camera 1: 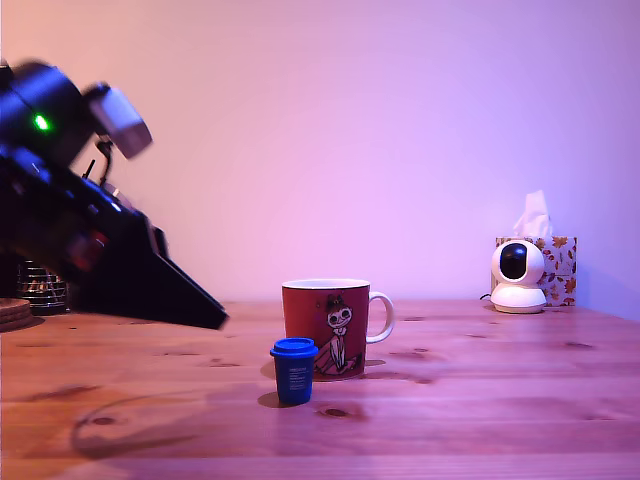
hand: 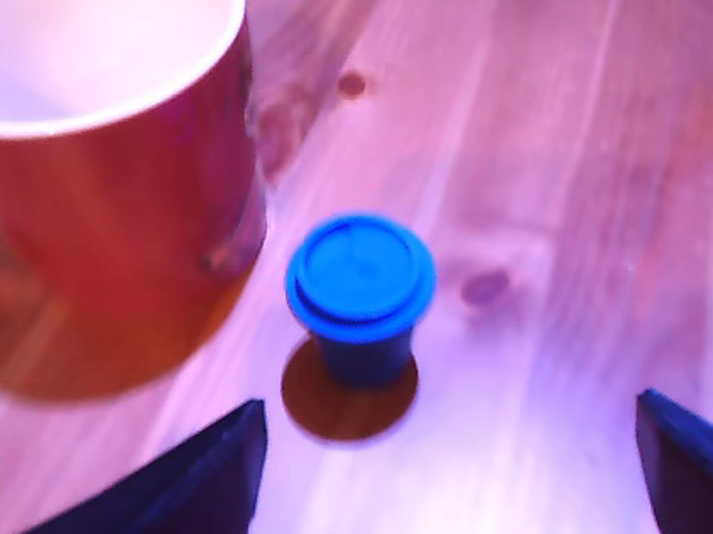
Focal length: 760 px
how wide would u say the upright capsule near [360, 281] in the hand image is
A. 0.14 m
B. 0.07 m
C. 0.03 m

C.

